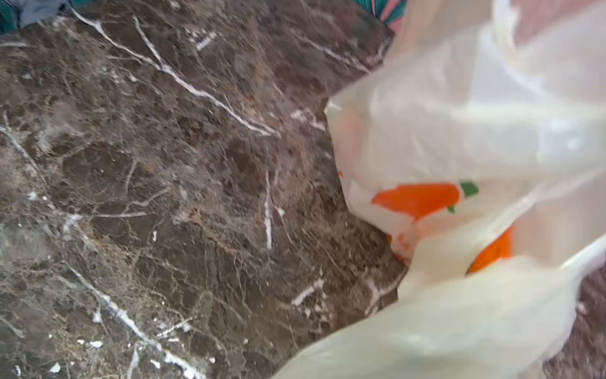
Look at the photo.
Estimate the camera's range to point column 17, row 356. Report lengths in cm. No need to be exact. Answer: 21 cm
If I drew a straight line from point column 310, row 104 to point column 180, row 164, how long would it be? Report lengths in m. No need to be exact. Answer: 0.18 m
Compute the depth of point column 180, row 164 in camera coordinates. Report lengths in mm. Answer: 326 mm
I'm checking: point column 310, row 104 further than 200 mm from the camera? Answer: yep
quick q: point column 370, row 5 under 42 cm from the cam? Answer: nope
